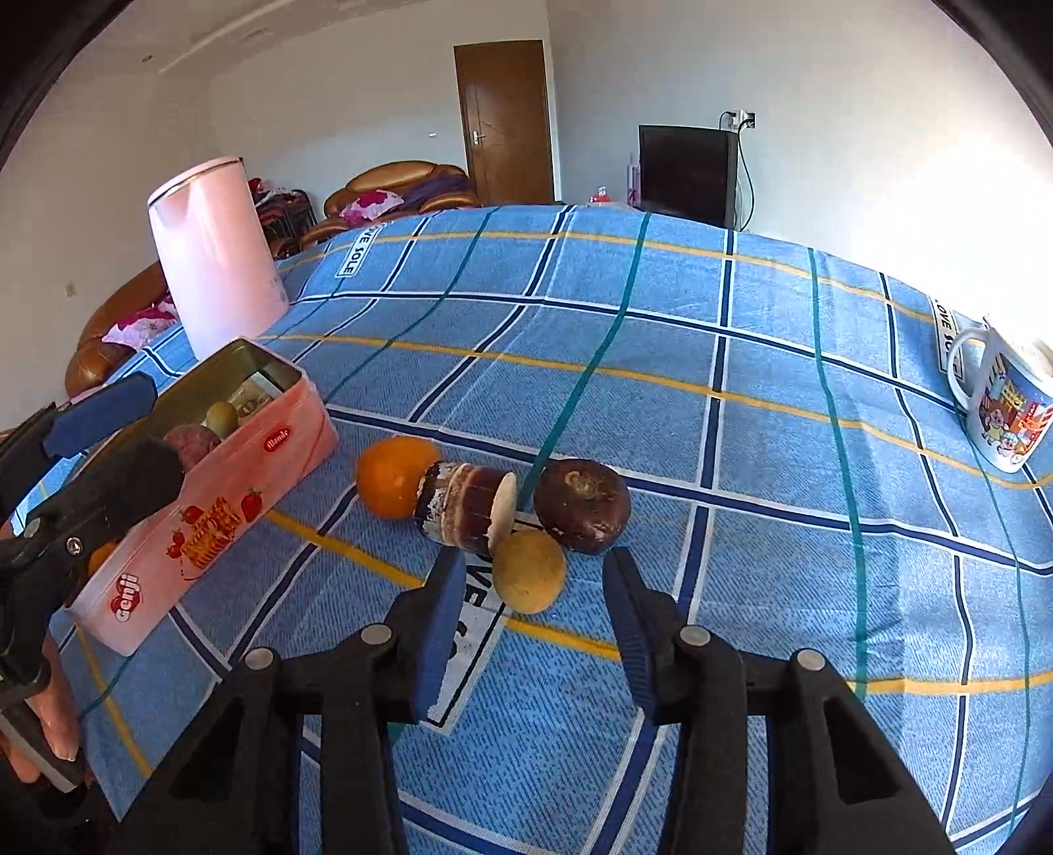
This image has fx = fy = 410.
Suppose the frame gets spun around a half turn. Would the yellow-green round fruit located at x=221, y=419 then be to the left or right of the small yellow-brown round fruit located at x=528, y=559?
right

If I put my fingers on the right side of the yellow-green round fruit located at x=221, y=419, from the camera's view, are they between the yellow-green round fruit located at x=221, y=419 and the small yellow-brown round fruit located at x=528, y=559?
yes

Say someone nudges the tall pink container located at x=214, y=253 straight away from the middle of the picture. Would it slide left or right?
left

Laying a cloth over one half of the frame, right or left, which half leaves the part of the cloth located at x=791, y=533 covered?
right

